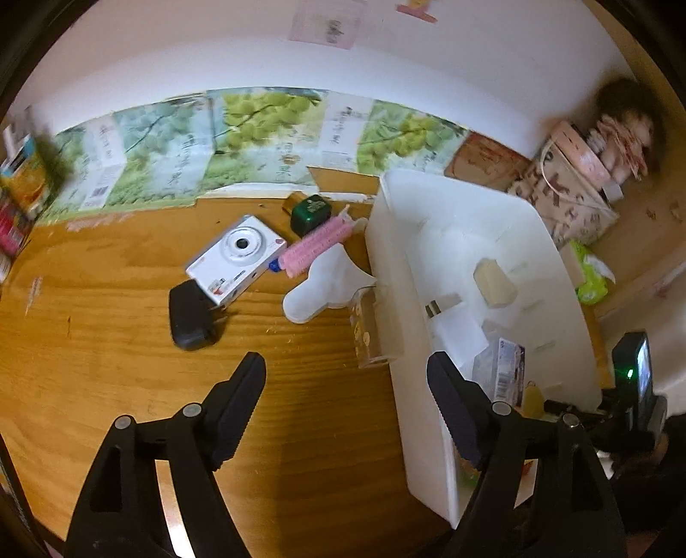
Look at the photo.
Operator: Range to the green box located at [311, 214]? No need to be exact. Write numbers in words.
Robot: Twenty-five centimetres.
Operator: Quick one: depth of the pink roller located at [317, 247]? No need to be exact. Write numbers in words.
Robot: Twenty-five centimetres.
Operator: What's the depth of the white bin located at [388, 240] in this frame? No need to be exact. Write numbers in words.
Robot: Twenty-two centimetres.
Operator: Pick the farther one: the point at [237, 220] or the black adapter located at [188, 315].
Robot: The point at [237, 220].
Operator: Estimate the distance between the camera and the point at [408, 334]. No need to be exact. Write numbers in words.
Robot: Nineteen centimetres.
